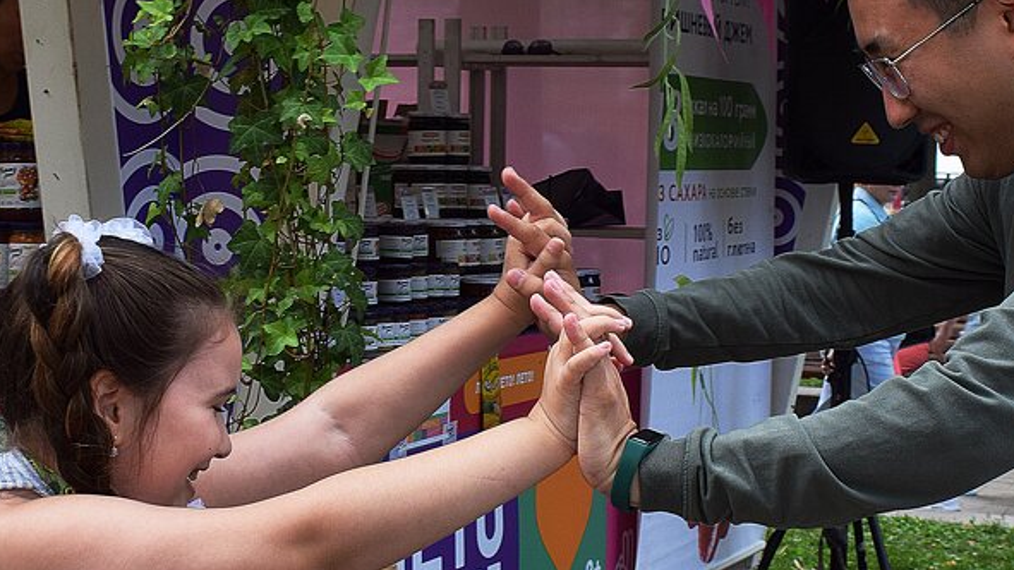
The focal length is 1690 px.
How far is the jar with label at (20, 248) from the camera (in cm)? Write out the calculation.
Opposite edges: (10, 220), (8, 285)
True span ≈ 14.6 cm
Apparent span = √((10 − 8)² + (285 − 220)²) = 65 px
Distance = focal length × true span / apparent span = 1690 × 14.6 / 65 = 379.6 cm
